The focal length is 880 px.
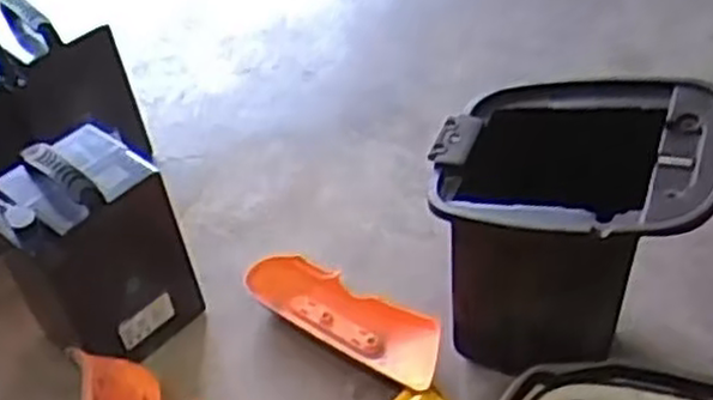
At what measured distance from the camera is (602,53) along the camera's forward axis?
1633 mm

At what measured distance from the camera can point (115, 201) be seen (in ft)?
3.486

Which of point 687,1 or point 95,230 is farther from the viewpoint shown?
point 687,1

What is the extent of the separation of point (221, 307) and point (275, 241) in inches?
5.57

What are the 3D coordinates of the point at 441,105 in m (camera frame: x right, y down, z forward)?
(0.157, -0.173, 1.621)

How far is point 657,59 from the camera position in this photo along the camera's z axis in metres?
1.602

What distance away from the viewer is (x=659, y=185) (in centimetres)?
85.9

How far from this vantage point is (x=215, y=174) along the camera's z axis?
1501mm

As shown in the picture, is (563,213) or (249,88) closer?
(563,213)

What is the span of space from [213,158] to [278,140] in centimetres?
11.7

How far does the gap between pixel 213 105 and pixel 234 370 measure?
0.646m

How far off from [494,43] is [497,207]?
35.12 inches

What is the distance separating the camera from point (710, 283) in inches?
45.53

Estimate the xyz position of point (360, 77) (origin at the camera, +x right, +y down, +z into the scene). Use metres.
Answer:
(0.007, -0.229, 1.642)

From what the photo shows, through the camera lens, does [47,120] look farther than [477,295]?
Yes

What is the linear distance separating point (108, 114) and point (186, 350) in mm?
450

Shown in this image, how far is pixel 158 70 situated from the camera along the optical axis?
5.735 ft

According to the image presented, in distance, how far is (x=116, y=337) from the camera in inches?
46.11

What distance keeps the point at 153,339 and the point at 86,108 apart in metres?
0.417

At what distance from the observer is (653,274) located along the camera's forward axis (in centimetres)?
114.9

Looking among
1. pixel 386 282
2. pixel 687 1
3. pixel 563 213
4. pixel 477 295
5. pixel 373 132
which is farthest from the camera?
pixel 687 1

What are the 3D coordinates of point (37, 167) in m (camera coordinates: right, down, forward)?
(-0.383, -0.040, 1.063)

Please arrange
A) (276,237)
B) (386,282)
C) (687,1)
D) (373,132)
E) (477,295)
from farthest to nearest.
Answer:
(687,1) → (373,132) → (276,237) → (386,282) → (477,295)
